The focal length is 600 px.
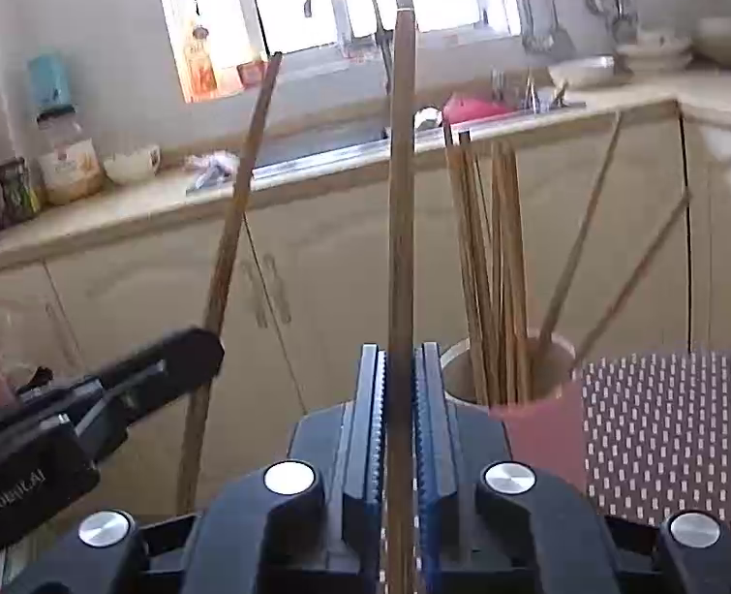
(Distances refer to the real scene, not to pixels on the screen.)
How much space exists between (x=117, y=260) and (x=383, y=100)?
2.573ft

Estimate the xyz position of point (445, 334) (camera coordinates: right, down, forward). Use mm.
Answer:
(151, 72, 1130)

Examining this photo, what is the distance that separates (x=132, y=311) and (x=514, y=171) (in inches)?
36.03

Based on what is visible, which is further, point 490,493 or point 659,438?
point 659,438

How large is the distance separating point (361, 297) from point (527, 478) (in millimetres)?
1008

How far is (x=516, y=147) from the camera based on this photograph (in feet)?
3.282

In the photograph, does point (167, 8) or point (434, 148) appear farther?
point (167, 8)

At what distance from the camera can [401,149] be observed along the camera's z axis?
0.462 ft

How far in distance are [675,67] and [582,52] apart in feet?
0.882

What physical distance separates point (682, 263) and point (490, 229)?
0.966 m

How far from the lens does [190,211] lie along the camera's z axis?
1010mm

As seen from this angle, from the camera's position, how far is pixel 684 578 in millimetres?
61

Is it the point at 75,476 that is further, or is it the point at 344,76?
the point at 344,76

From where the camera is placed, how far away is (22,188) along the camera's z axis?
4.122ft

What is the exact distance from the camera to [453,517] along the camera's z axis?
0.079 meters

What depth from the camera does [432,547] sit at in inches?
3.00

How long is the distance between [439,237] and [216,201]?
396 mm

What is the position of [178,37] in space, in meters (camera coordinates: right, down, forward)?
(-0.503, -0.667, 1.416)

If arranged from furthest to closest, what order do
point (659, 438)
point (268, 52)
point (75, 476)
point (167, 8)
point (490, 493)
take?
1. point (268, 52)
2. point (167, 8)
3. point (659, 438)
4. point (75, 476)
5. point (490, 493)

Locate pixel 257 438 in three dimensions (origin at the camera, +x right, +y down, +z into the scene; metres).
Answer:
(-0.224, 0.295, 1.203)

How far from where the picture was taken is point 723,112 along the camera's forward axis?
0.841 m

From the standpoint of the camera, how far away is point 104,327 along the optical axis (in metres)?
1.089

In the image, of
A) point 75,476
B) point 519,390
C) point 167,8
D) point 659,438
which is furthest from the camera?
point 167,8
